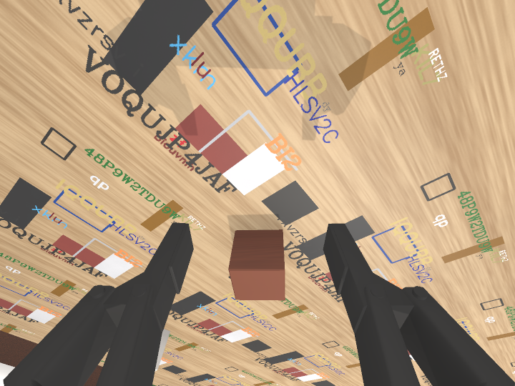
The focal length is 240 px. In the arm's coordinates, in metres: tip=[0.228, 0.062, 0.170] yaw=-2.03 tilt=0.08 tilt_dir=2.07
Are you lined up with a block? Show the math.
Block: pixel (257, 265)
Spot straight below the gripper: (262, 167)
Error right in the image: about -0.002 m
Error up in the image: about -0.067 m
Image right, in the arm's axes = (cos(yaw), sin(yaw)) = (cos(-2.03), sin(-2.03)) = (-0.443, -0.896)
Image up, in the arm's axes = (-sin(yaw), cos(yaw)) = (0.896, -0.443)
Move = error right * image right + error up * image up = -0.002 * (-0.443, -0.896) + (-0.067) * (0.896, -0.443) = (-0.059, 0.031) m
Target = tip + move = (0.228, 0.062) + (-0.059, 0.031) = (0.169, 0.093) m
Length of the move = sqrt((-0.059)^2 + 0.031^2) = 0.067 m
Lined up (within 0.02 m)? 0.067 >= 0.02, so no
